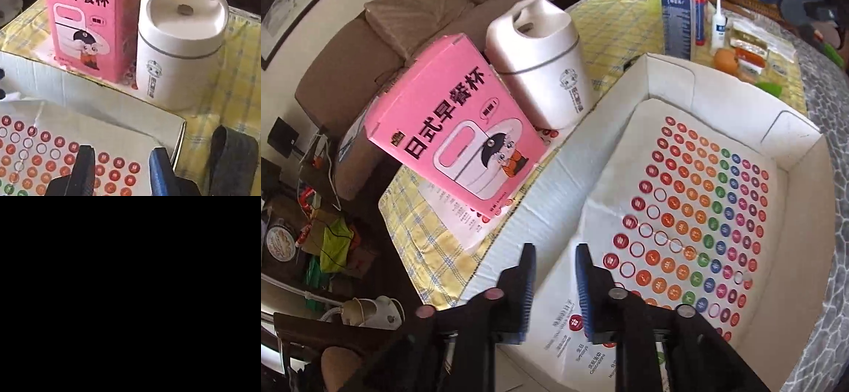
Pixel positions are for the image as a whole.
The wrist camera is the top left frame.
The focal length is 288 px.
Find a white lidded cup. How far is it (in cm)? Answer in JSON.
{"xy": [180, 45], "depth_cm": 26.6}
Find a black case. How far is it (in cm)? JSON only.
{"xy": [231, 162], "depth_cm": 27.0}
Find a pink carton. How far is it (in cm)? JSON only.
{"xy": [96, 7], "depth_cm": 30.5}
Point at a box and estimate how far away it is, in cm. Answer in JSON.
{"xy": [166, 129], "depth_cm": 25.9}
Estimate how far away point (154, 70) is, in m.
0.303
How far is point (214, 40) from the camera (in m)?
0.269
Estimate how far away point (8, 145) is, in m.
0.295
